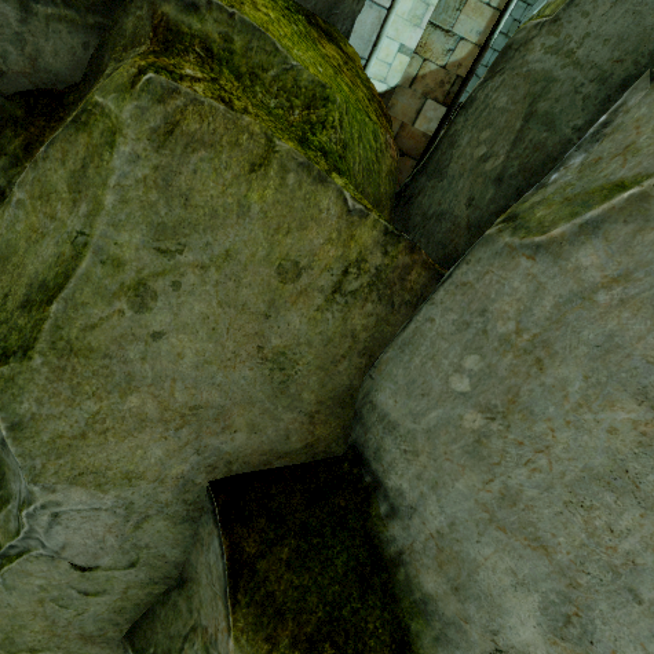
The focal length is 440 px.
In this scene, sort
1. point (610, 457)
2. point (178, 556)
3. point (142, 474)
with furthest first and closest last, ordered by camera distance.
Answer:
point (178, 556), point (142, 474), point (610, 457)

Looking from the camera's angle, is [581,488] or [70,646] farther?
[70,646]

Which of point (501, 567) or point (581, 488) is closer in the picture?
point (581, 488)

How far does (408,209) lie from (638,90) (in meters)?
1.77

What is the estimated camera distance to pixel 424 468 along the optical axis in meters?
1.85

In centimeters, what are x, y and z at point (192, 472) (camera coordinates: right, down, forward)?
(-67, 72, 208)

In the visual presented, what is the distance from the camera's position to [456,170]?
9.41 feet

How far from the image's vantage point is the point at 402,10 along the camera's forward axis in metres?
6.19

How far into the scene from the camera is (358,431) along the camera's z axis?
219 cm

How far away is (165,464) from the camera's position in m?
2.02

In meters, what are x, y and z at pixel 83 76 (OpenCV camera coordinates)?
(-1.24, -1.26, 2.23)

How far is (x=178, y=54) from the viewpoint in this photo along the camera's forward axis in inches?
77.8

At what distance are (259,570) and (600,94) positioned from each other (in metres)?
2.69

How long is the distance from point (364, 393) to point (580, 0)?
2213mm

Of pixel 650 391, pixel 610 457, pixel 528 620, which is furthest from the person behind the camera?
pixel 528 620

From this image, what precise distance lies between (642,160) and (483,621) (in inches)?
66.5

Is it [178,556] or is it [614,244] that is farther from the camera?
[178,556]

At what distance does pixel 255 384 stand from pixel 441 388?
0.82 m

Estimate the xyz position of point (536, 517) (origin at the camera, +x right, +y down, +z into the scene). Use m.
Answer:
(0.73, 0.68, 1.58)

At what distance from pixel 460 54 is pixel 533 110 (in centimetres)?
509

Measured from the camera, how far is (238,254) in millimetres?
1885

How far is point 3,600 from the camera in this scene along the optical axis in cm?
219

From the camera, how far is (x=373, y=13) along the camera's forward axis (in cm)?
550
